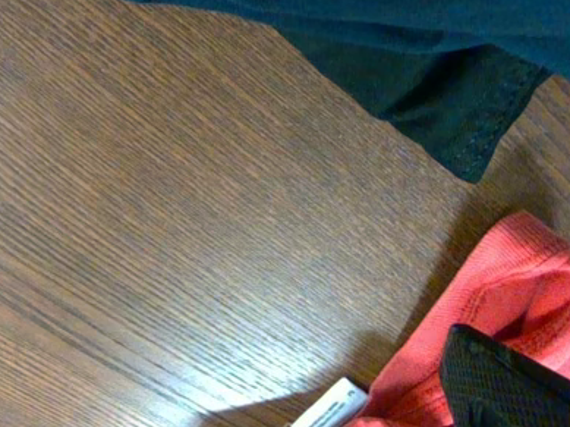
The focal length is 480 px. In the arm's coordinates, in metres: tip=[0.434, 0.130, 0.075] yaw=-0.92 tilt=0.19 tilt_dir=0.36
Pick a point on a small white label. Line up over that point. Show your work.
Small white label: pixel (339, 408)
Where the gripper would land: (200, 214)
Error right in the image ≈ 0.061 m
Error up in the image ≈ -0.090 m
Image right, in the arm's axes = (cos(yaw), sin(yaw)) = (cos(-0.92), sin(-0.92)) = (0.606, -0.796)
Image up, in the arm's axes = (-sin(yaw), cos(yaw)) = (0.796, 0.606)
Move = error right × image right + error up × image up = 0.061 × (0.606, -0.796) + (-0.090) × (0.796, 0.606) = (-0.035, -0.103) m
New position = tip + move = (0.434, 0.130) + (-0.035, -0.103) = (0.399, 0.027) m
Length of the move = √((-0.035)² + (-0.103)²) = 0.109 m
Already lined up (within 0.02 m)? 0.109 ≥ 0.02, so no
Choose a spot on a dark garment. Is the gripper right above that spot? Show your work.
Dark garment: pixel (405, 8)
Where the gripper would land: (200, 214)
Error right in the image ≈ 0.043 m
Error up in the image ≈ 0.068 m
Image right, in the arm's axes = (cos(yaw), sin(yaw)) = (cos(-0.92), sin(-0.92)) = (0.606, -0.796)
Image up, in the arm's axes = (-sin(yaw), cos(yaw)) = (0.796, 0.606)
Move = error right × image right + error up × image up = 0.043 × (0.606, -0.796) + 0.068 × (0.796, 0.606) = (0.080, 0.007) m
New position = tip + move = (0.434, 0.130) + (0.080, 0.007) = (0.514, 0.137) m
Length of the move = √(0.080² + 0.007²) = 0.080 m
Lined up (within 0.02 m)? 0.080 ≥ 0.02, so no
